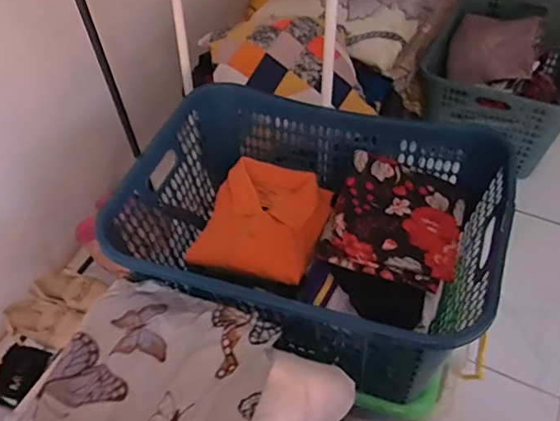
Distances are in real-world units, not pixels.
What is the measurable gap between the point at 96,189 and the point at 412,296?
932 mm

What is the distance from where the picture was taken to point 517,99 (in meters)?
1.44

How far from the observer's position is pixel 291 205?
3.481 ft

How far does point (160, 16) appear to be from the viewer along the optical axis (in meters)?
1.35

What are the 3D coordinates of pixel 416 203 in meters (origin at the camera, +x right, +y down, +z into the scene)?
(0.239, -0.013, 0.939)

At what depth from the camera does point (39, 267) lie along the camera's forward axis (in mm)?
1420

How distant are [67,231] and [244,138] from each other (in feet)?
2.09

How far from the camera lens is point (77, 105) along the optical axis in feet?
4.09

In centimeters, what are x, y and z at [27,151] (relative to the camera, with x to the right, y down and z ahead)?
(-58.4, -13.7, 122.9)

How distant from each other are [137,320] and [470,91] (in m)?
1.18

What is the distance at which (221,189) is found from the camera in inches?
41.65

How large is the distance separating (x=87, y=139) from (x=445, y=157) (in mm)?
855

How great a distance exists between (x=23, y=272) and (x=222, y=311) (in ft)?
2.67

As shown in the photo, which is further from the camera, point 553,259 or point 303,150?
point 553,259

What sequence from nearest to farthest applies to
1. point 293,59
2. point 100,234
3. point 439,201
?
point 100,234 < point 439,201 < point 293,59

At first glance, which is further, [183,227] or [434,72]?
[434,72]

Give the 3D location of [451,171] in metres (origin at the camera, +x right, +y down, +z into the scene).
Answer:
(0.306, -0.069, 0.955)

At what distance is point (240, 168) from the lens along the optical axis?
1.07 metres

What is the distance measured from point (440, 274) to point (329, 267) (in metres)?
0.17

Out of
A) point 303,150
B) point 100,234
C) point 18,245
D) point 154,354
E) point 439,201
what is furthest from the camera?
point 18,245

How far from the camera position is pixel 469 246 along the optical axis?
0.87 metres

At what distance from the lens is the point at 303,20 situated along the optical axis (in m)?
1.27

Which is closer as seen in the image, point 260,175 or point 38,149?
point 260,175
